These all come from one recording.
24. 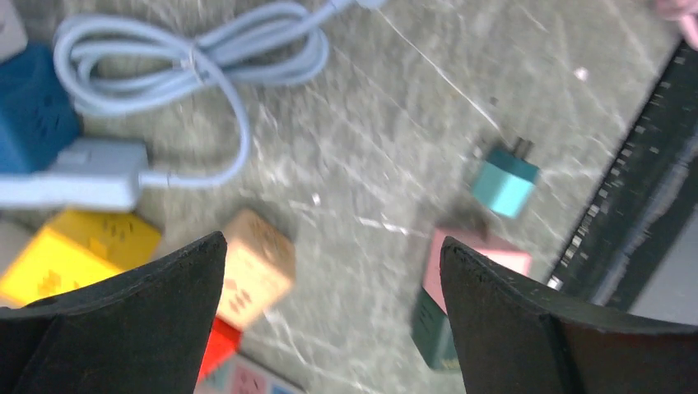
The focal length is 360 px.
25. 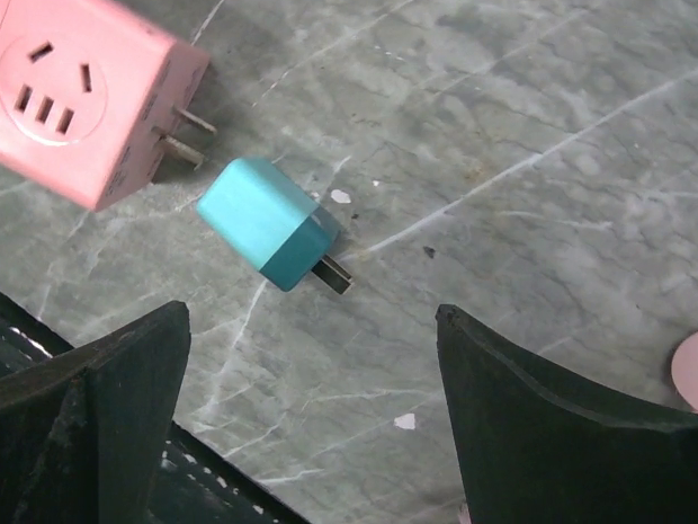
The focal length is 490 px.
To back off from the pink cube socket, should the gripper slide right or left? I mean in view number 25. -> Right.
